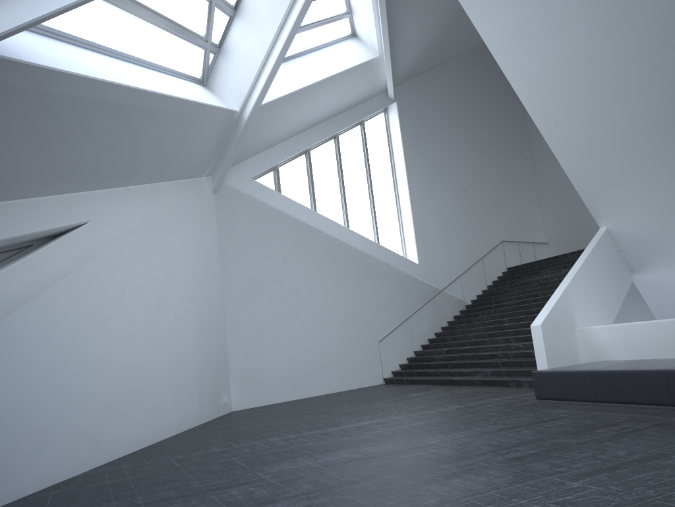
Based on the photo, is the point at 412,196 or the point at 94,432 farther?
the point at 412,196

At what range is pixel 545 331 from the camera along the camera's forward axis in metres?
12.0

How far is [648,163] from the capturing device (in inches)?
518

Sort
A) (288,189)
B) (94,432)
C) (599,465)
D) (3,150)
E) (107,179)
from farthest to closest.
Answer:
(288,189)
(107,179)
(94,432)
(3,150)
(599,465)

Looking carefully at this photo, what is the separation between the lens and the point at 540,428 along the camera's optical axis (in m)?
7.32

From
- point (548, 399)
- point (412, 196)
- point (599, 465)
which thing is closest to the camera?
point (599, 465)

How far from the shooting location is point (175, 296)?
39.0ft

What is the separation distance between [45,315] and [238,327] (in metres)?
7.58

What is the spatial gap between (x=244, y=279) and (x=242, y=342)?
1636 millimetres

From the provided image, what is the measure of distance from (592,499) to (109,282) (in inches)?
299

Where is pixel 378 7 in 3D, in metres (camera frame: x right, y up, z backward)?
(1.05, 6.24, -14.86)

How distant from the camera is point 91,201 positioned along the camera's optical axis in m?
9.45

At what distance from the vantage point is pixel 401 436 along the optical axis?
7.91 metres

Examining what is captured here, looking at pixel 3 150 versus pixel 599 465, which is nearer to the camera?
pixel 599 465

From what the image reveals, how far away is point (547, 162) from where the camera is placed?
83.3ft

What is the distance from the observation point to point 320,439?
8.42 meters

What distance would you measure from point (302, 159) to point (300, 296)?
452 cm

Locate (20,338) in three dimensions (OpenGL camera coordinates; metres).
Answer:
(-3.83, -1.02, -7.06)

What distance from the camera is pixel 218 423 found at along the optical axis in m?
12.1

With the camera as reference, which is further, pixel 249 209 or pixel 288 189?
pixel 288 189

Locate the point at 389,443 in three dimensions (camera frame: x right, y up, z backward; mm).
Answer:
(662, -2431, -7474)

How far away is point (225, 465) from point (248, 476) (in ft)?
3.23

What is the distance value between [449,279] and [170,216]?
11532mm
